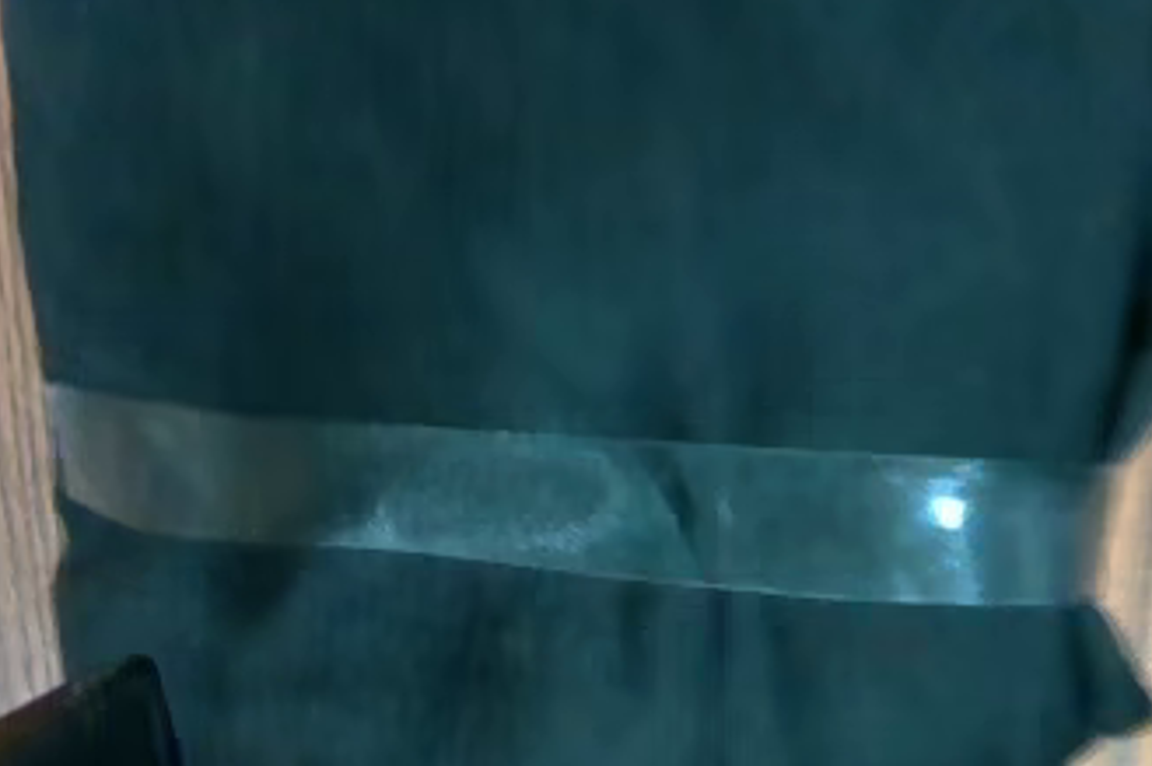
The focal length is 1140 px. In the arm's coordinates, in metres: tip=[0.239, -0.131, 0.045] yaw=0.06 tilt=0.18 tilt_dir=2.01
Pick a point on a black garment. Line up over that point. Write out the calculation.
Black garment: pixel (625, 36)
Going straight down, the gripper lands at: (779, 457)
Error right in the image ≈ -0.019 m
Error up in the image ≈ 0.053 m
Image right, in the arm's axes = (cos(yaw), sin(yaw)) = (cos(0.06), sin(0.06)) = (0.998, 0.060)
Image up, in the arm's axes = (-sin(yaw), cos(yaw)) = (-0.060, 0.998)
Move = error right * image right + error up * image up = -0.019 * (0.998, 0.060) + 0.053 * (-0.060, 0.998) = (-0.022, 0.052) m
New position = tip + move = (0.239, -0.131) + (-0.022, 0.052) = (0.217, -0.079) m
Distance to move = sqrt((-0.022)^2 + 0.052^2) = 0.056 m
Already lined up (within 0.02 m)? 0.056 >= 0.02, so no
